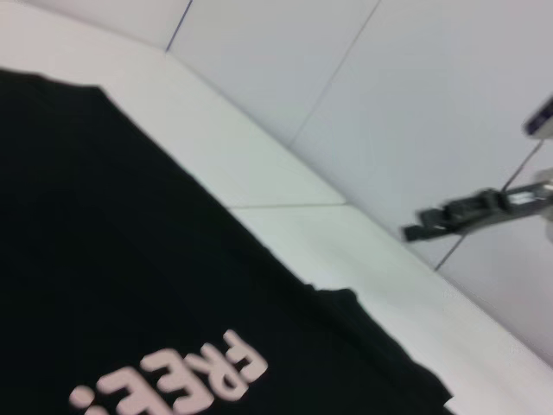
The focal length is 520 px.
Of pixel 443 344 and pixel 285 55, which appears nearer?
pixel 443 344

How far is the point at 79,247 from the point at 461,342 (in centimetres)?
52.9

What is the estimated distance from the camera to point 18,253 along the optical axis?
393mm

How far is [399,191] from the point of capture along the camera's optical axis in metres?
0.958

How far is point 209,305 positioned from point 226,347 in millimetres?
48

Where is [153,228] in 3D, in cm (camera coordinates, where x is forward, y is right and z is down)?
(52.5, -11.7, 1.8)

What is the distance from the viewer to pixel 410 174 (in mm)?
944

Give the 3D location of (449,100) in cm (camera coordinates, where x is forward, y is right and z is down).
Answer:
(89.6, 30.3, -18.6)

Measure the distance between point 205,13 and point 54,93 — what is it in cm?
57.2

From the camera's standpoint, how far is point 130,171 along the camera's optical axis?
60.2cm

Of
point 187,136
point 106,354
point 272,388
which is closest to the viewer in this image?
point 106,354

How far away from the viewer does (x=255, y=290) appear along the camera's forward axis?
1.750 feet

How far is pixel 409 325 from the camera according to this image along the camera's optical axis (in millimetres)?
678

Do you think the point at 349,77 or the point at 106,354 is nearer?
the point at 106,354

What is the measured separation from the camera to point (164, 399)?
0.353m

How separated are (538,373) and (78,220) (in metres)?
0.691

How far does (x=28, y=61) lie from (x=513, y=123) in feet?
2.390

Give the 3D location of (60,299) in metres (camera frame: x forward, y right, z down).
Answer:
(0.377, -0.149, 0.063)

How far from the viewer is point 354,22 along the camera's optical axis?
0.971 m

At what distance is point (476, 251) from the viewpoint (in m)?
0.898

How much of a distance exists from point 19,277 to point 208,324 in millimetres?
152

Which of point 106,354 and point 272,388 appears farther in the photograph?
point 272,388

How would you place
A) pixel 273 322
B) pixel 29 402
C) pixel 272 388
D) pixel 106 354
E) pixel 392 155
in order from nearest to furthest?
pixel 29 402 → pixel 106 354 → pixel 272 388 → pixel 273 322 → pixel 392 155
